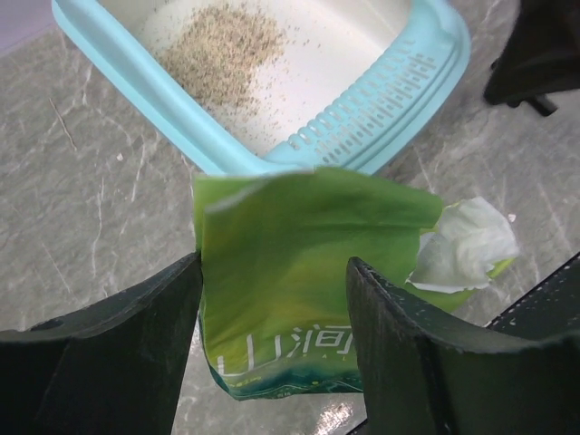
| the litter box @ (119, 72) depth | 39 centimetres. |
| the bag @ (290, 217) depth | 15 centimetres. |
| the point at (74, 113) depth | 50 centimetres. |
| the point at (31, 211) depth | 46 centimetres. |
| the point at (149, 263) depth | 43 centimetres. |
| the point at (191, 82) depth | 50 centimetres. |
